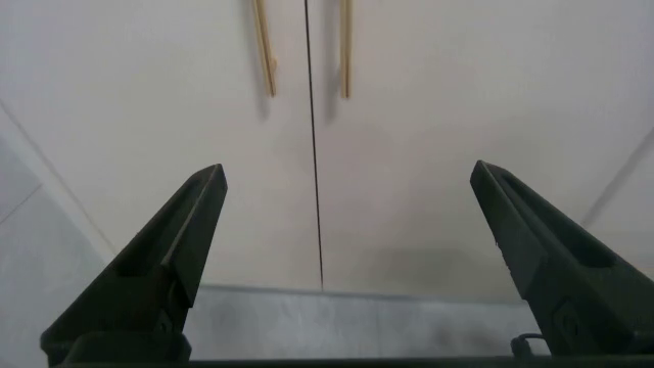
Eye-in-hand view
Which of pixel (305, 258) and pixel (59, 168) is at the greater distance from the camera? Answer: pixel (305, 258)
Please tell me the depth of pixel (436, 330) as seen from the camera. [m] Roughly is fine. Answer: around 0.74 meters
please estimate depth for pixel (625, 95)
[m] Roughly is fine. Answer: around 0.35 meters
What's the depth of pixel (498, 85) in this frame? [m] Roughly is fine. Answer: around 0.35 meters
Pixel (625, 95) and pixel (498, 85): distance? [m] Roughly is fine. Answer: around 0.14 meters
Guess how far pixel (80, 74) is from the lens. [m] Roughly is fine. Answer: around 0.37 meters
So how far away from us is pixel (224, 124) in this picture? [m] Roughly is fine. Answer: around 0.40 meters
